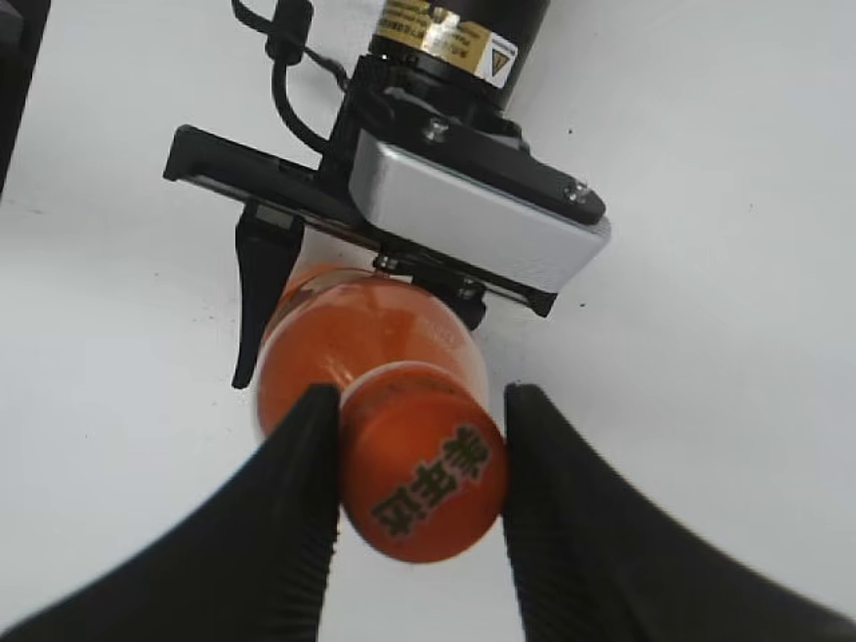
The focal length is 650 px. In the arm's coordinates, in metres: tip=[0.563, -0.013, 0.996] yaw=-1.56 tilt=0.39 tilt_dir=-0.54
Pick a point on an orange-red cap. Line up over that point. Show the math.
Orange-red cap: at (427, 482)
Spot straight below the gripper: (424, 434)
Gap right in the picture ≈ -0.004 m
Gap up in the picture ≈ -0.002 m
Picture right, in the arm's axes = (cos(yaw), sin(yaw)) = (cos(-1.56), sin(-1.56)) = (0.011, -1.000)
Picture up, in the arm's axes = (-sin(yaw), cos(yaw)) = (1.000, 0.011)
Move = gap right × picture right + gap up × picture up = -0.004 × (0.011, -1.000) + (-0.002) × (1.000, 0.011) = (-0.002, 0.004) m
Goal = tip + move = (0.563, -0.013) + (-0.002, 0.004) = (0.561, -0.009) m
Distance to move = √((-0.002)² + 0.004²) = 0.004 m
Lined up to begin with (within 0.02 m)? 0.004 < 0.02, so yes
